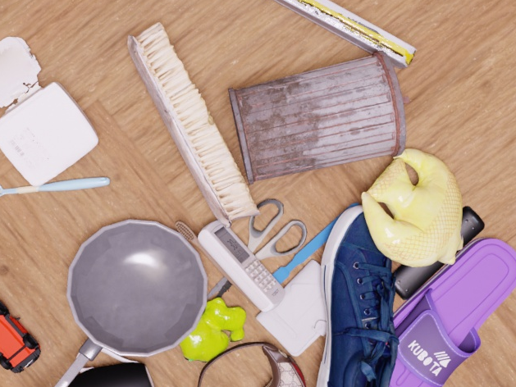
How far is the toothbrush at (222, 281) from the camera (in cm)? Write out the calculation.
Opposite edges: (183, 221), (220, 297)
Physical span across the view ≈ 11.0 cm
Span in the image = √((220 − 183)² + (297 − 221)²) = 85 px
Focal length ≈ 750 px
Depth = focal length × physical span / span in the image = 750 × 11.0 / 85 = 97.1 cm
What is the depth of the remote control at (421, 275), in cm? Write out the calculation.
Opposite edges: (395, 290), (478, 214)
Physical span across the view ≈ 15.1 cm
Span in the image = √((478 − 395)² + (290 − 214)²) = 113 px
Depth = focal length × physical span / span in the image = 750 × 15.1 / 113 = 100.2 cm
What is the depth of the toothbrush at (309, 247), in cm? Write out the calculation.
Opposite edges: (275, 278), (336, 221)
Physical span across the view ≈ 11.3 cm
Span in the image = √((336 − 275)² + (278 − 221)²) = 83 px
Depth = focal length × physical span / span in the image = 750 × 11.3 / 83 = 102.1 cm
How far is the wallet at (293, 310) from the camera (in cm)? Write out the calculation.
Opposite edges: (320, 264), (261, 325)
Physical span across the view ≈ 11.3 cm
Span in the image = √((320 − 261)² + (325 − 264)²) = 85 px
Depth = focal length × physical span / span in the image = 750 × 11.3 / 85 = 99.7 cm
